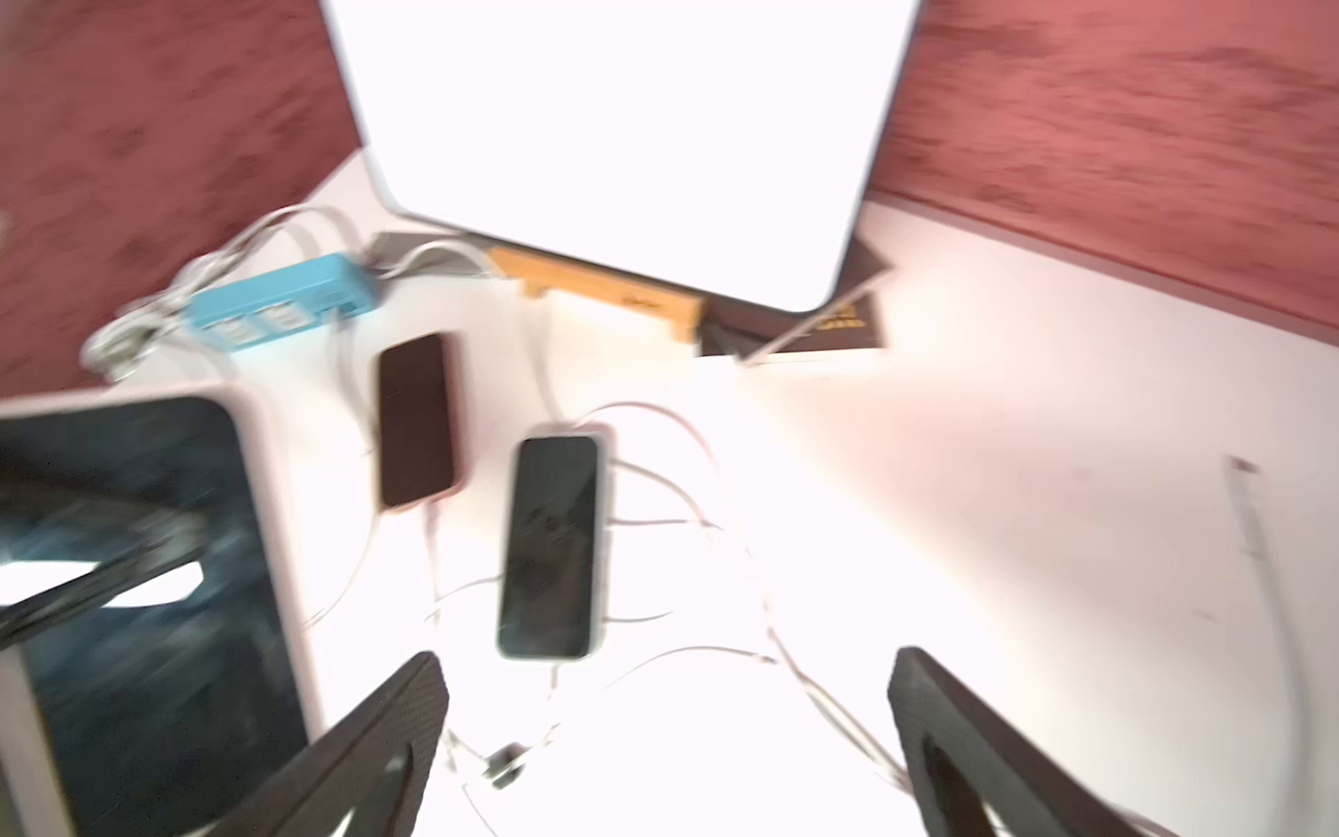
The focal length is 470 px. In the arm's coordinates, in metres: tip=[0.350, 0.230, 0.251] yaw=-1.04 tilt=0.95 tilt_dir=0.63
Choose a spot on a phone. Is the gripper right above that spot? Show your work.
Phone: at (546, 623)
Going straight down, the gripper lands at: (715, 676)
Offset right in the image ~ -0.114 m
Offset up in the image ~ 0.030 m
Image right, in the arm's axes = (cos(yaw), sin(yaw)) = (cos(-1.04), sin(-1.04)) = (0.506, -0.862)
Image up, in the arm's axes = (-sin(yaw), cos(yaw)) = (0.862, 0.506)
Move = offset right * image right + offset up * image up = -0.114 * (0.506, -0.862) + 0.030 * (0.862, 0.506) = (-0.032, 0.113) m
Goal = tip + move = (0.350, 0.230) + (-0.032, 0.113) = (0.318, 0.343) m
Length of the move = sqrt((-0.032)**2 + 0.113**2) = 0.117 m
Lined up (within 0.02 m)? 0.117 >= 0.02, so no
